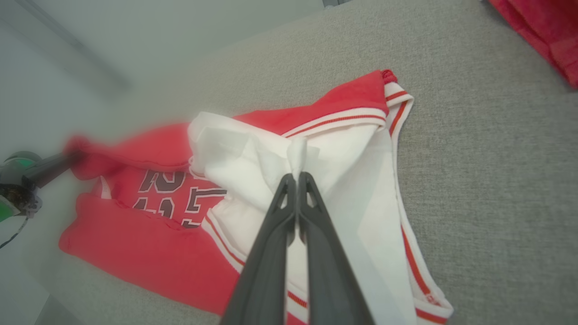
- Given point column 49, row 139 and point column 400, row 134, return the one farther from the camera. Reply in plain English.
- point column 49, row 139
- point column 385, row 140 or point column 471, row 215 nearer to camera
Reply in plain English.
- It looks like point column 471, row 215 is nearer.
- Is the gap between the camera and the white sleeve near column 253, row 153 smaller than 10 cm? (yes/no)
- no
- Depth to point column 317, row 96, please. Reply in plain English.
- It's about 21.2 cm away.
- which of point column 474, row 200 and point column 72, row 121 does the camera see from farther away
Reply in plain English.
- Point column 72, row 121 is farther.
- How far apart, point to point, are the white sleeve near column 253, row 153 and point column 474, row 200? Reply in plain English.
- I get 13.4 cm.
